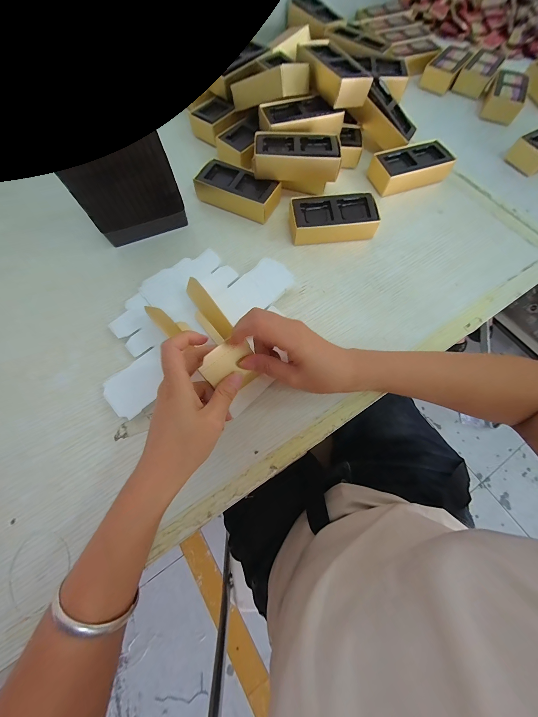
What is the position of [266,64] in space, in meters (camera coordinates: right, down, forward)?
(-0.004, -0.476, 0.412)

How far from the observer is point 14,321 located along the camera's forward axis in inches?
12.56

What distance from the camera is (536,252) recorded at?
14.02 inches

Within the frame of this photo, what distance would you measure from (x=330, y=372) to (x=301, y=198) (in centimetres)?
26.2

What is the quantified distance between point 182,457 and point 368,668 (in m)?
0.176

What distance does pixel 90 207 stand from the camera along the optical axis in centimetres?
30.1

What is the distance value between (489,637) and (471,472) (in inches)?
40.22

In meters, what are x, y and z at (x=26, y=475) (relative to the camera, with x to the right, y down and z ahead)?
(-0.241, 0.116, 0.253)

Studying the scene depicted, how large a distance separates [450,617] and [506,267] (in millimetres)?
401

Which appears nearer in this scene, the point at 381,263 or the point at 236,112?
the point at 381,263

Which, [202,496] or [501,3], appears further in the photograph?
[501,3]

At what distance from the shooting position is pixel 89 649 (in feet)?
0.547

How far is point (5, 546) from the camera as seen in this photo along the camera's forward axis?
0.756ft

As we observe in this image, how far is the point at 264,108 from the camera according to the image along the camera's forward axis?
369mm

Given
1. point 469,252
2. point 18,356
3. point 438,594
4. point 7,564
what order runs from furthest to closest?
point 469,252 → point 18,356 → point 7,564 → point 438,594

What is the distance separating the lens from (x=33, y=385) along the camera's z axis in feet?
0.926

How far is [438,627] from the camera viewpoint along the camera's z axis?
163 mm

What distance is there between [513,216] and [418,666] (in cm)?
53.9

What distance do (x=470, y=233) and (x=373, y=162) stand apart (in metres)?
0.177

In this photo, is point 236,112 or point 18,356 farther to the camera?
point 236,112

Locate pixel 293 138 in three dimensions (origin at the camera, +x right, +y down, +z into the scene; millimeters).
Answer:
(33, -299, 346)

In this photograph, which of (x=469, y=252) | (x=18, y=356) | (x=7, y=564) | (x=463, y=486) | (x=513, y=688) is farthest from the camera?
(x=463, y=486)

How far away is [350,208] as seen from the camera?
13.71 inches
